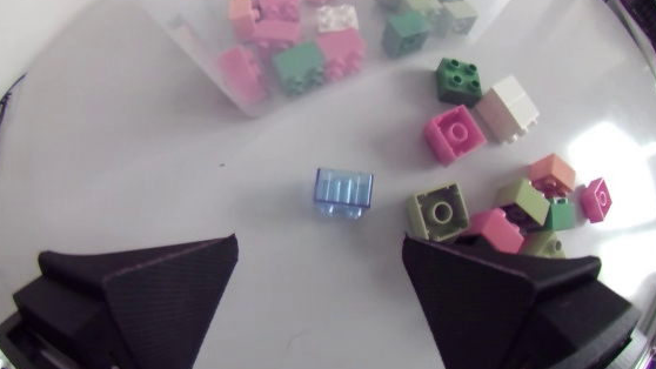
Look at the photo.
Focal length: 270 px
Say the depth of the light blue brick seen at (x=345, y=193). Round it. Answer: 14cm
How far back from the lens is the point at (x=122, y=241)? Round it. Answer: 17cm
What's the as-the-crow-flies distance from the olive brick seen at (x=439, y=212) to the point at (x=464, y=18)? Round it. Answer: 15cm
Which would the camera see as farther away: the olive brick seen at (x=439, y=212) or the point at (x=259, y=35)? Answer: The olive brick seen at (x=439, y=212)
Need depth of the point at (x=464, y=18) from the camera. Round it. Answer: 16cm
